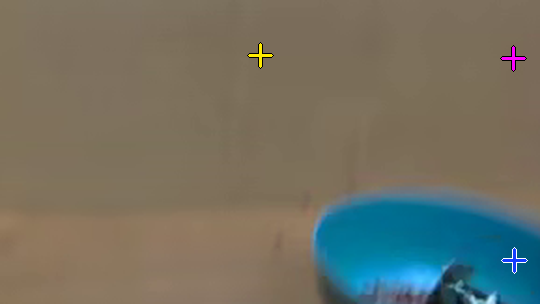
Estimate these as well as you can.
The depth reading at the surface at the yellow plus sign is 24.8 inches.
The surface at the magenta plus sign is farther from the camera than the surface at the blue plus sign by 10.1 inches.
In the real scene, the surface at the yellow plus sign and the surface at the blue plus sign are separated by 11.7 inches, point to point.
